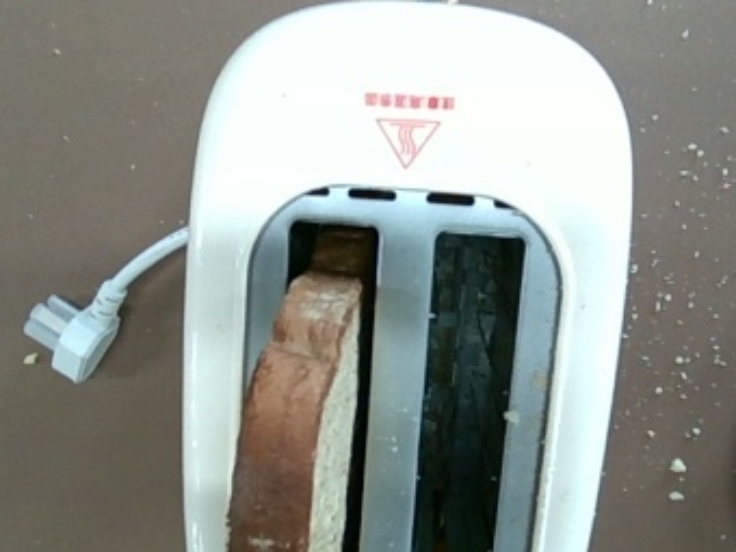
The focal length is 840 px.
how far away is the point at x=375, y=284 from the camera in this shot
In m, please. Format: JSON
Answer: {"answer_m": 0.251}
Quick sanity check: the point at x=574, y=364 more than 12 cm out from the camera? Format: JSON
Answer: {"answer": true}
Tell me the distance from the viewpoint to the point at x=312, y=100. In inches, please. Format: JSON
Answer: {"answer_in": 9.0}
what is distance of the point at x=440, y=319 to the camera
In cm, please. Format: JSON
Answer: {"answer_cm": 25.1}
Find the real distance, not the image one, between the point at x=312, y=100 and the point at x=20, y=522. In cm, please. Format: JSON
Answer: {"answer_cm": 32.1}
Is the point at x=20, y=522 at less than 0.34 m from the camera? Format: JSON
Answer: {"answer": false}
